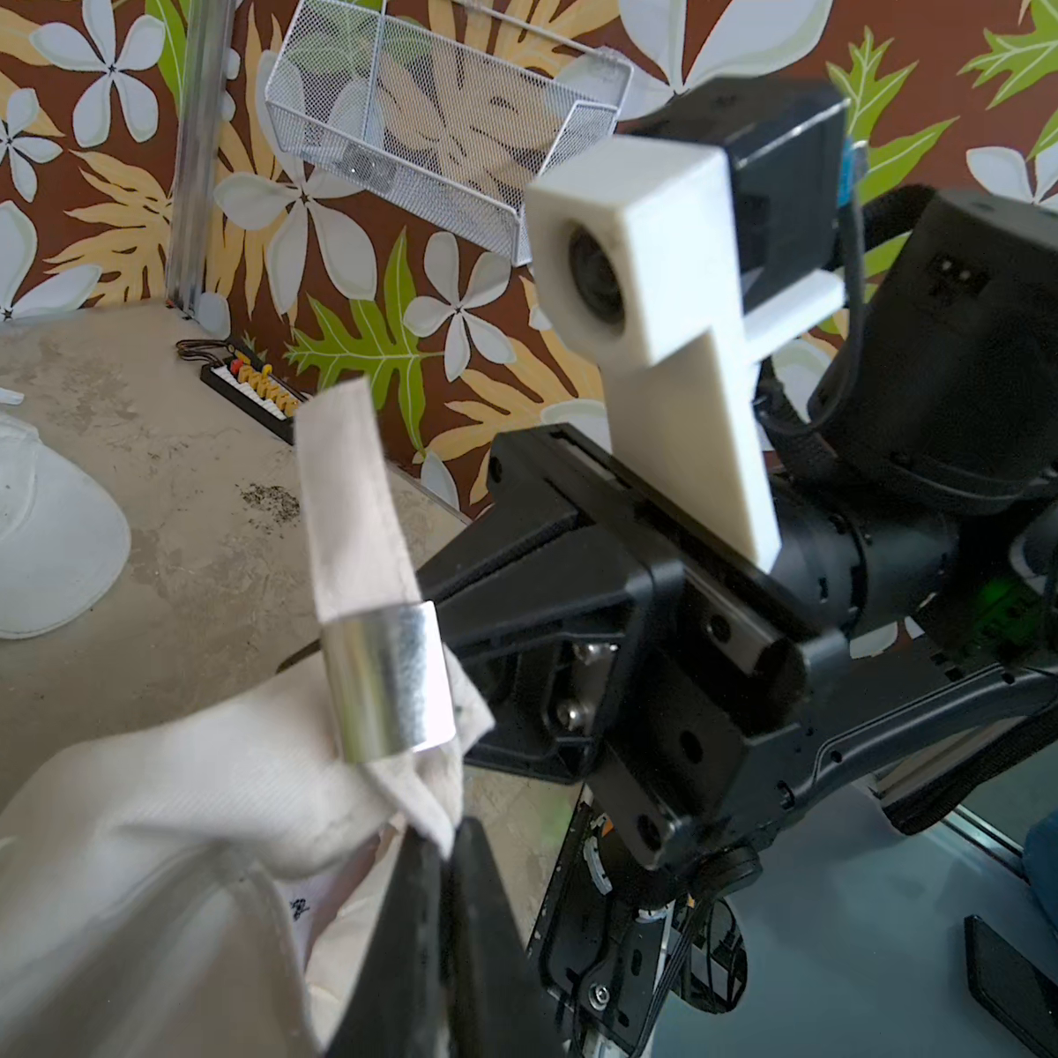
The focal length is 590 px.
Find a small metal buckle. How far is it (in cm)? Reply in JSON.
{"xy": [387, 674], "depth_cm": 9.3}
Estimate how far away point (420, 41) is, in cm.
57.2
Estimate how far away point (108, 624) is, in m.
0.427
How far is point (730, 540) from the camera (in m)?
0.136
